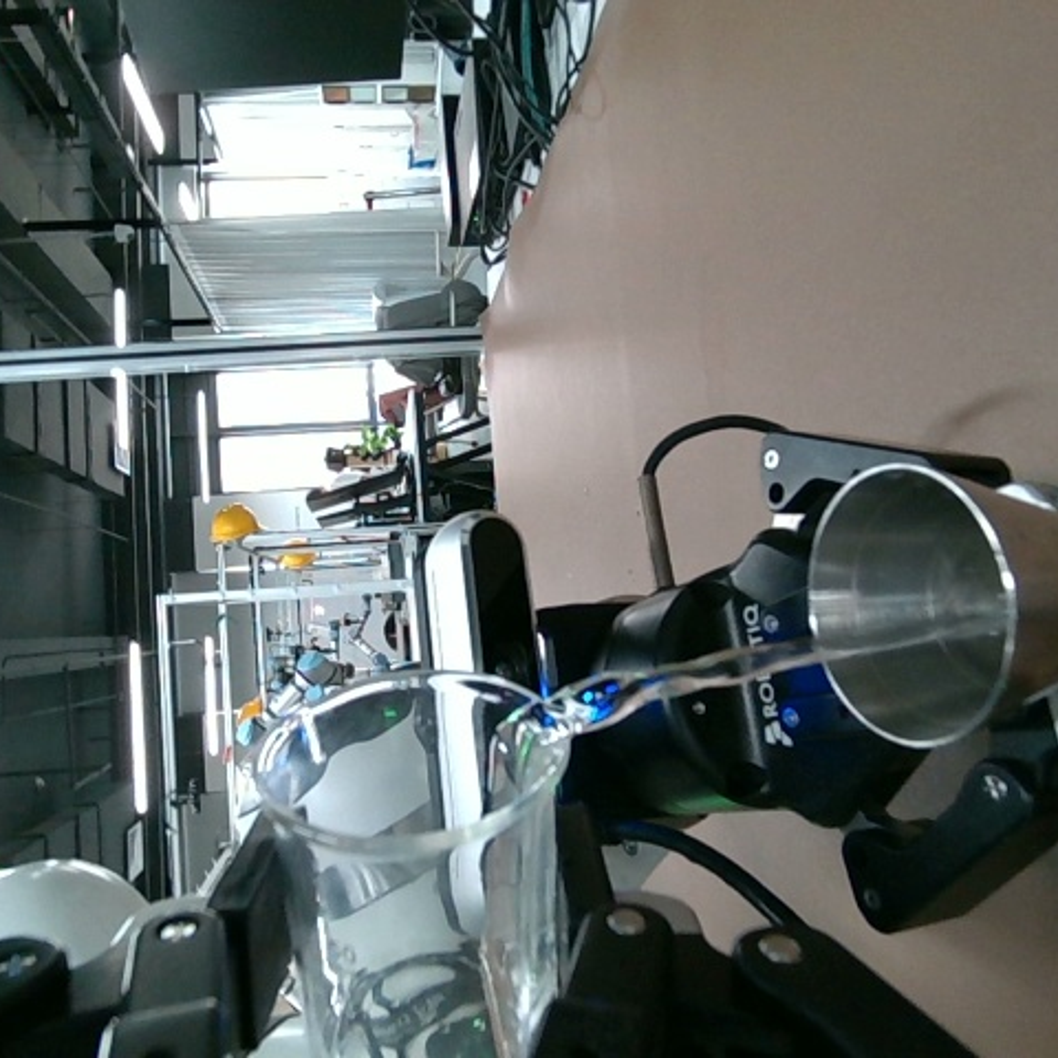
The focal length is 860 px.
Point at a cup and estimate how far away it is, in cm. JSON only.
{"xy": [406, 787], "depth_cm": 16.8}
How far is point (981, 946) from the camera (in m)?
0.313
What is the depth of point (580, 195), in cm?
78.2
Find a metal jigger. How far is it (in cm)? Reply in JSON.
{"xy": [986, 600], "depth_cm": 15.4}
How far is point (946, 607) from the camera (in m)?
0.158
